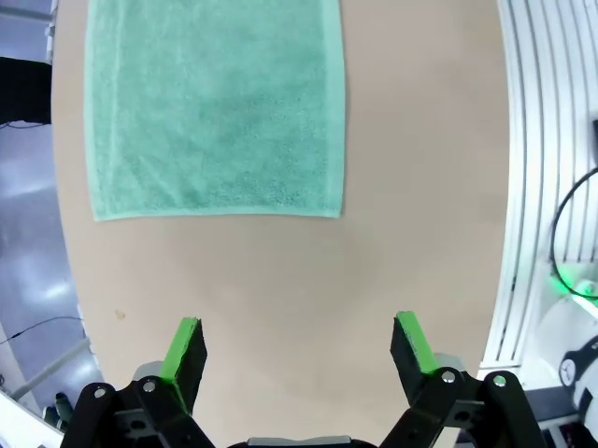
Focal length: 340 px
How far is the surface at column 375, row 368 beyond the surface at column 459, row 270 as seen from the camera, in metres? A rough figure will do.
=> 0.05
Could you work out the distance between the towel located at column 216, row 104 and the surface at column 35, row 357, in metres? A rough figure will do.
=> 3.13
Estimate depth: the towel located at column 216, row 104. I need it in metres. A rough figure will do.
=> 0.34
